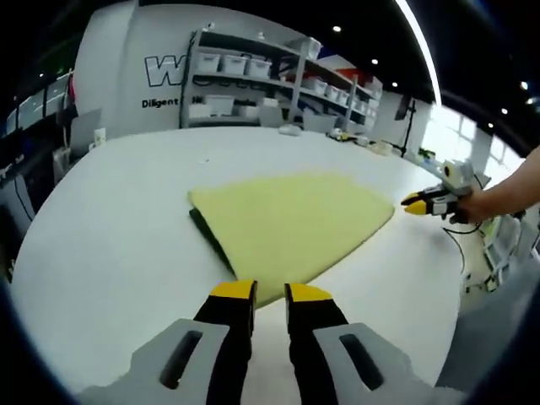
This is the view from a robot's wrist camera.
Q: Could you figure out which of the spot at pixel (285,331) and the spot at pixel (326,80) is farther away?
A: the spot at pixel (326,80)
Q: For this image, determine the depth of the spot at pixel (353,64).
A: about 3.263 meters
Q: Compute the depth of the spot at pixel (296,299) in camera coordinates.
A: about 0.081 meters
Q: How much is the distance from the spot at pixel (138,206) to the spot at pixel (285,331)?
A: about 0.268 meters
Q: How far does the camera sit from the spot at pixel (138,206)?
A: about 0.227 meters
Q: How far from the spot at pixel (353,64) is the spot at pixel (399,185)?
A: about 4.705 meters
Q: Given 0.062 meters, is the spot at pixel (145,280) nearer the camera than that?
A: no
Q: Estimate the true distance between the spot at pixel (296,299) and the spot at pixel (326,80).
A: about 4.205 meters
